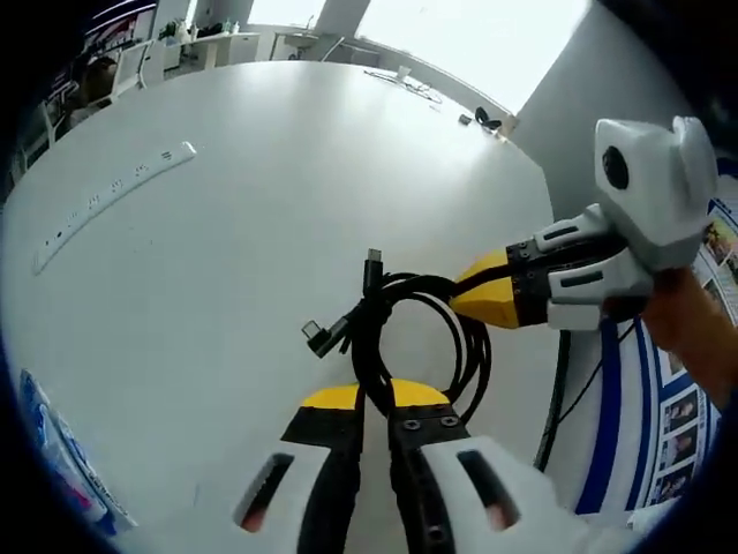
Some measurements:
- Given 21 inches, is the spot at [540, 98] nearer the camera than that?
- no
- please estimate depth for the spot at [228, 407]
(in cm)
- 12.6 centimetres
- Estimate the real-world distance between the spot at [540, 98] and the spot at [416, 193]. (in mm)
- 1900 millimetres
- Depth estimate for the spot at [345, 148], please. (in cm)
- 34.9 centimetres
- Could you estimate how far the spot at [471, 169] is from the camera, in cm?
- 51.4 centimetres
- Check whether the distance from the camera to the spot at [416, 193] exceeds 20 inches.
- no
